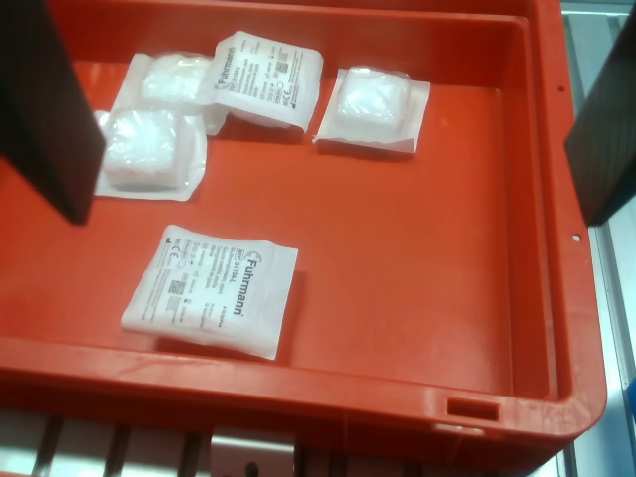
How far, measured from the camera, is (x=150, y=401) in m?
0.291

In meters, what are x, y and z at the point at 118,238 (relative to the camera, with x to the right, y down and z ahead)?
(-0.131, 0.004, 0.400)

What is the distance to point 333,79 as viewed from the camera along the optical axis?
1.536ft

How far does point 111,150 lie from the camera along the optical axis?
40.3 centimetres

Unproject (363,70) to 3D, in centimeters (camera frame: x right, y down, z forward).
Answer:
(3.2, -11.8, 44.0)

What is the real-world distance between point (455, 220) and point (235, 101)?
170 millimetres

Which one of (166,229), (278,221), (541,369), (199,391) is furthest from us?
(278,221)

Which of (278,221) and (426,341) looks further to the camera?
(278,221)

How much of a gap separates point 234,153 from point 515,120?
0.195 metres

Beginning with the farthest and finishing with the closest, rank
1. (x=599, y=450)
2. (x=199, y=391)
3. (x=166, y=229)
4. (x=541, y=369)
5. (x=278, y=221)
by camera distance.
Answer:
(x=278, y=221), (x=166, y=229), (x=599, y=450), (x=541, y=369), (x=199, y=391)

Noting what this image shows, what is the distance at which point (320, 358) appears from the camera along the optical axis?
0.353 metres

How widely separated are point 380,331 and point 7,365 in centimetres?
19.6

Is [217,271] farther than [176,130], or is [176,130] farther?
[176,130]

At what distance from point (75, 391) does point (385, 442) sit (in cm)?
15.1

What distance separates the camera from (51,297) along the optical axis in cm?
37.8

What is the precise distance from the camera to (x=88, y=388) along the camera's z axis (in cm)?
28.2

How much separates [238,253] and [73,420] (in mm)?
128

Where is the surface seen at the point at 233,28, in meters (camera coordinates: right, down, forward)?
(-0.063, -0.150, 0.448)

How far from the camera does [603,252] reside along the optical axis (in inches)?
15.27

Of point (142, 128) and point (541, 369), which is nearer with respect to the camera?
point (541, 369)

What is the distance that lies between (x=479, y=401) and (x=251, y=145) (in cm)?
25.3

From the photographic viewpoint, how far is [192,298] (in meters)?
0.341

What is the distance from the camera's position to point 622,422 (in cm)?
33.1
